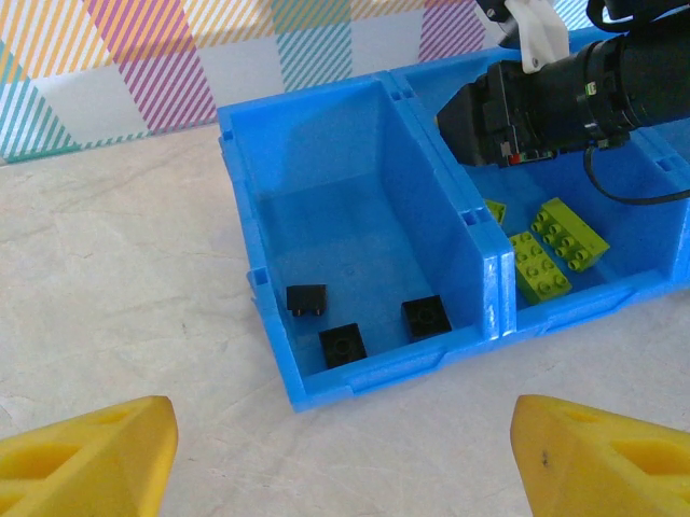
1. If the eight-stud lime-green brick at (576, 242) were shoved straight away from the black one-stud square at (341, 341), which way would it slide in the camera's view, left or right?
right
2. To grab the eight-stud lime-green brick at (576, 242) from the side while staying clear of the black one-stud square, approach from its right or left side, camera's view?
right
